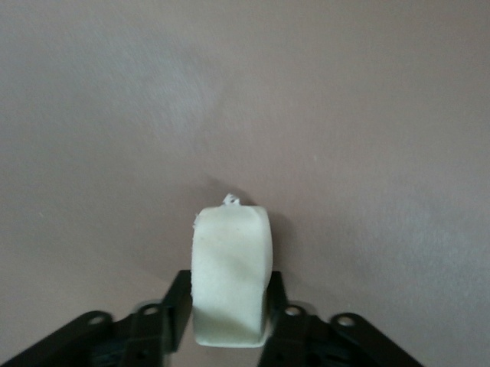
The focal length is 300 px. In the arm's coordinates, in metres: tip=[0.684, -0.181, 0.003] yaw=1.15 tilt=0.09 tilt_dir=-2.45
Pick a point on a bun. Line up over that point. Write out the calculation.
Bun: at (231, 276)
Spot straight below the gripper: (228, 298)
Offset right in the image: about 0.006 m
Offset up in the image: about 0.023 m
Image right, in the arm's axes = (cos(yaw), sin(yaw)) = (cos(1.15), sin(1.15)) = (0.408, 0.913)
Image up, in the arm's axes = (-sin(yaw), cos(yaw)) = (-0.913, 0.408)
Move = offset right * image right + offset up * image up = 0.006 * (0.408, 0.913) + 0.023 * (-0.913, 0.408) = (-0.019, 0.015) m
New position = tip + move = (0.684, -0.181) + (-0.019, 0.015) = (0.665, -0.166) m
Length of the move = sqrt((-0.019)^2 + 0.015^2) = 0.024 m
Already lined up (within 0.02 m)? 0.024 >= 0.02, so no
